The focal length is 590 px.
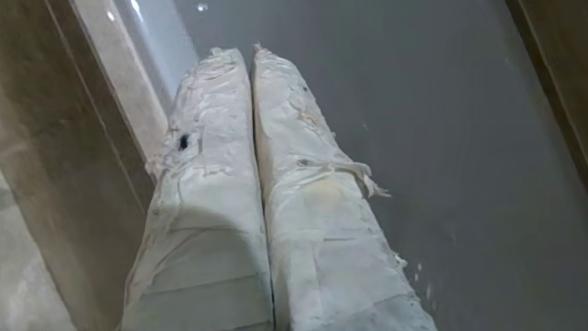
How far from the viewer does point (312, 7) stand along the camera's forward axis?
3.948ft

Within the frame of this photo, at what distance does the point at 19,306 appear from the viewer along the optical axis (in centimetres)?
104.1

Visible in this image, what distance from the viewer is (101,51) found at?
23.40 inches

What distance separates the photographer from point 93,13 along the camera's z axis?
0.59 m

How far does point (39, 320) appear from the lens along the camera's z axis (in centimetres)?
106.6

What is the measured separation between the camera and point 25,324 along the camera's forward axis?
1.05 metres

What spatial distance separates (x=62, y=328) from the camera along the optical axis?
3.597 feet

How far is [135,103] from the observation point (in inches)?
24.16
